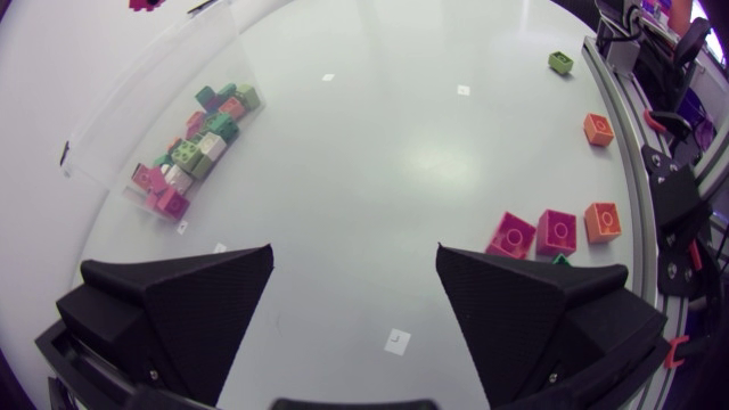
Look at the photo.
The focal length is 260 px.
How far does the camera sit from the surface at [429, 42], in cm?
36.2
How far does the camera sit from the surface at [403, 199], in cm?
22.9
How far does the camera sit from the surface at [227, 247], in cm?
24.5
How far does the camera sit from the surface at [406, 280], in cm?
19.1
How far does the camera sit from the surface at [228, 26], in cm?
24.6
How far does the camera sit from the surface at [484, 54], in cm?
32.0
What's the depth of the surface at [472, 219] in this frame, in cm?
20.3
